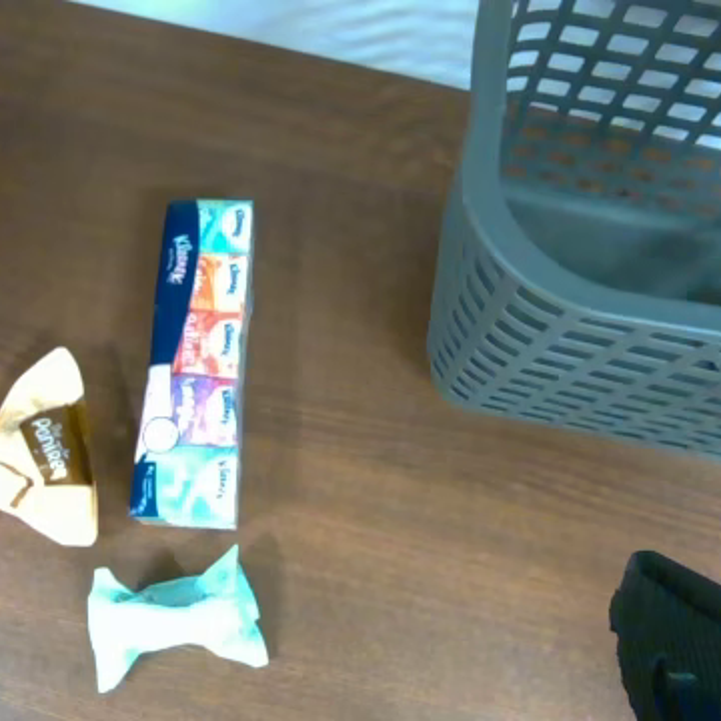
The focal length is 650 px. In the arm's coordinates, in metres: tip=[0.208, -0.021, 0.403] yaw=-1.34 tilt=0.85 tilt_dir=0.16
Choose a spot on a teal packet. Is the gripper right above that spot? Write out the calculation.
Teal packet: pixel (197, 609)
Where the gripper would land: (257, 624)
Gap right in the picture ≈ -0.040 m
Gap up in the picture ≈ 0.008 m
Picture right, in the arm's axes = (cos(yaw), sin(yaw)) = (cos(-1.34), sin(-1.34)) = (0.229, -0.973)
Picture up, in the arm's axes = (-sin(yaw), cos(yaw)) = (0.973, 0.229)
Move = gap right * picture right + gap up * picture up = -0.040 * (0.229, -0.973) + 0.008 * (0.973, 0.229) = (-0.001, 0.041) m
New position = tip + move = (0.208, -0.021) + (-0.001, 0.041) = (0.207, 0.020) m
Distance to move = sqrt((-0.001)^2 + 0.041^2) = 0.041 m
Lined up (within 0.02 m)? 0.041 >= 0.02, so no
